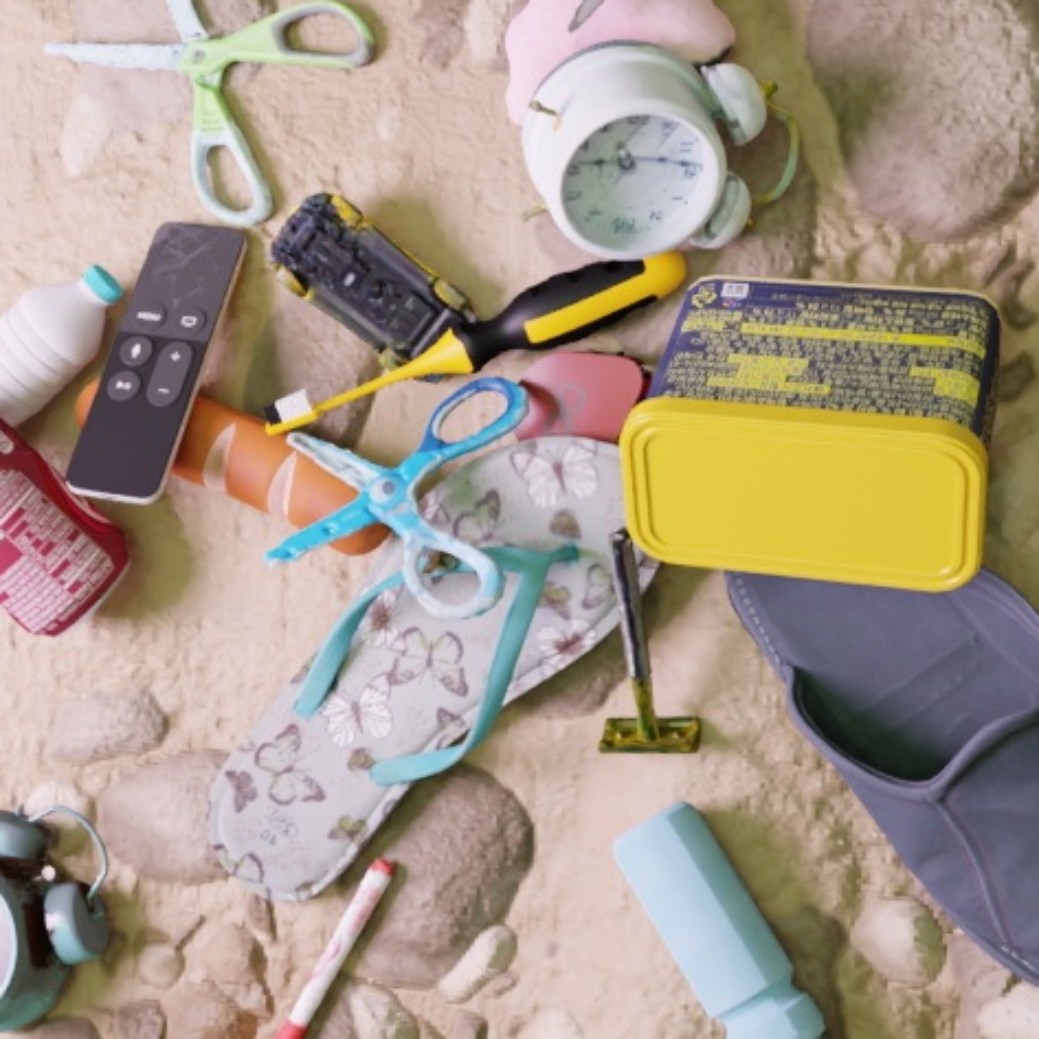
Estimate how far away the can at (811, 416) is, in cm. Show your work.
Opposite edges: (621, 435), (986, 432)
Real span parallel to the image plane ≈ 14.4 cm
Apparent span = √((986 − 621)² + (435 − 432)²) = 365 px
Focal length ≈ 2020 px
Distance = focal length × real span / apparent span = 2020 × 14.4 / 365 = 79.7 cm
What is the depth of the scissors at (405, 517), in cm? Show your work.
Opposite edges: (266, 558), (494, 558)
Real span parallel to the image plane ≈ 9.7 cm
Apparent span = 494 − 266 = 228 px
Distance = focal length × real span / apparent span = 2020 × 9.7 / 228 = 85.9 cm
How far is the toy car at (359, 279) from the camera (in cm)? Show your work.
Opposite edges: (284, 220), (436, 343)
Real span parallel to the image plane ≈ 8.8 cm
Apparent span = √((436 − 284)² + (343 − 220)²) = 196 px
Distance = focal length × real span / apparent span = 2020 × 8.8 / 196 = 90.7 cm
